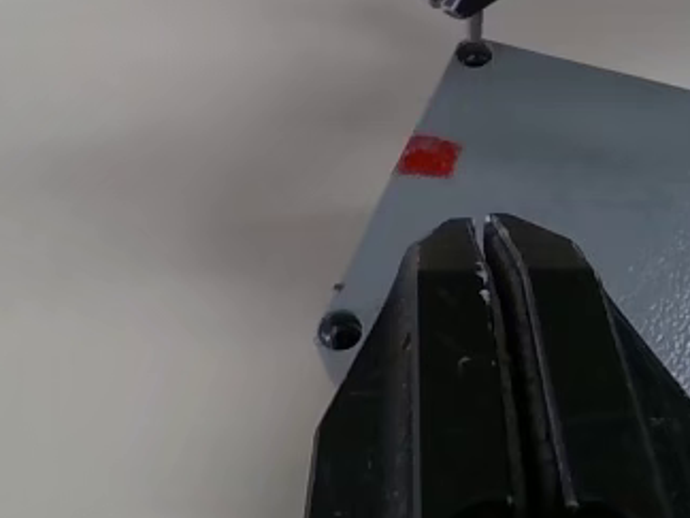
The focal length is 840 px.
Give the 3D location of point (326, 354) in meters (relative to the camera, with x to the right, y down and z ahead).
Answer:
(-0.003, 0.016, 0.144)

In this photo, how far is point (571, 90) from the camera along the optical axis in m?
0.16

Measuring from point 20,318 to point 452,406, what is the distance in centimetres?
19.0

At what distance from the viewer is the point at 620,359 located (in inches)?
2.64

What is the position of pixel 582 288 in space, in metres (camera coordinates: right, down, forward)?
(0.021, 0.003, 0.074)

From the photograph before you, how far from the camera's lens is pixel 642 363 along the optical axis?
68 mm

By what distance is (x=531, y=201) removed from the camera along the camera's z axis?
14.6 centimetres

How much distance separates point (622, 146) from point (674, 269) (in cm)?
2.7

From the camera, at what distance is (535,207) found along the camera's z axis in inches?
5.73

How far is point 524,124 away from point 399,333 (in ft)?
0.30

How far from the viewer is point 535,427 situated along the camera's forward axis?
0.06m

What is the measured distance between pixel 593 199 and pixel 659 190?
0.038 ft

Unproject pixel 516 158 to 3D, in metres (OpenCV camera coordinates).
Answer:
(0.032, -0.018, 0.151)

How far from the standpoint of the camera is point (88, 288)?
9.03 inches

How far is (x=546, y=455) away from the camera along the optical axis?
61 mm

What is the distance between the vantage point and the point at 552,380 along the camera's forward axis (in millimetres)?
65
